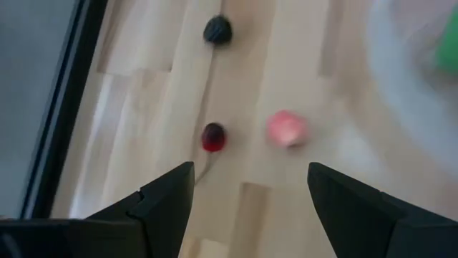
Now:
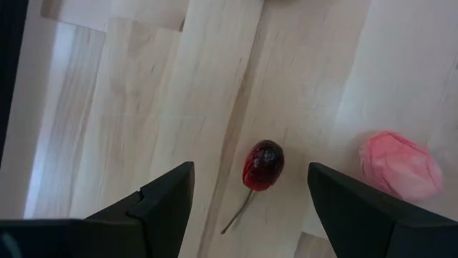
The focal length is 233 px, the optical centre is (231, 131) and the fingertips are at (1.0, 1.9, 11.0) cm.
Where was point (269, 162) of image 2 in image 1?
[215, 132]
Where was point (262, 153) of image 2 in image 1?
[209, 128]
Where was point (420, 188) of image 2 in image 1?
[295, 137]
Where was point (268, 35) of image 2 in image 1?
[216, 70]
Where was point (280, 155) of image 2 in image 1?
[222, 129]
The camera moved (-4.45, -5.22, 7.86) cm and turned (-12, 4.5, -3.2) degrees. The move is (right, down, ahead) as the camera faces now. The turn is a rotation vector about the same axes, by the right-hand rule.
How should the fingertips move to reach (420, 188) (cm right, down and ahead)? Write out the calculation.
Match in image 1: (295, 137)
Lens distortion: small
Corrected for the turn = (295, 137) rotated by (12, -4.5, 3.2) degrees = (277, 91)
Shift in x = 277 - 420 = -143 px
Pixels from centre = 277 - 231 = 46 px
Depth = (focal length * move right - pixels from centre * move ahead) / shift = (233 * (-4.45) - 46 * 7.86) / (-143) = (-1036.85 - 361.56) / (-143) = -1398.41 / (-143) = 9.8 cm
Right of the camera: about 8.1 cm
Down from the camera: about 2.5 cm
Offset = (right, down, depth) - fingertips = (8.1, 2.5, 9.8) - (1.0, 1.9, 11.0) = (7.1, 0.6, -1.2) cm
If I closed now, would that point be between the fingertips? no
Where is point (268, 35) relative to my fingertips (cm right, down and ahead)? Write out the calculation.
Match in image 1: (216, 70)
Lens distortion: small
Corrected for the turn = (216, 70) rotated by (12, -4.5, 3.2) degrees = (201, 12)
Shift in x = 201 - 268 = -67 px
Pixels from centre = 201 - 231 = -30 px
Depth = (focal length * move right - pixels from centre * move ahead) / shift = (233 * (-4.45) - (-30) * 7.86) / (-67) = (-1036.85 - (-235.8)) / (-67) = -801.05 / (-67) = 12.0 cm
Right of the camera = (x - centre x) * depth / focal length = (268 - 231) * 12.0 / 233 = 1.9 cm
Down from the camera = (y - centre y) * depth / focal length = (35 - 131) * 12.0 / 233 = -4.9 cm
Offset = (right, down, depth) - fingertips = (1.9, -4.9, 12.0) - (1.0, 1.9, 11.0) = (0.9, -6.8, 1.0) cm
If I closed now, would that point be between the fingertips? no
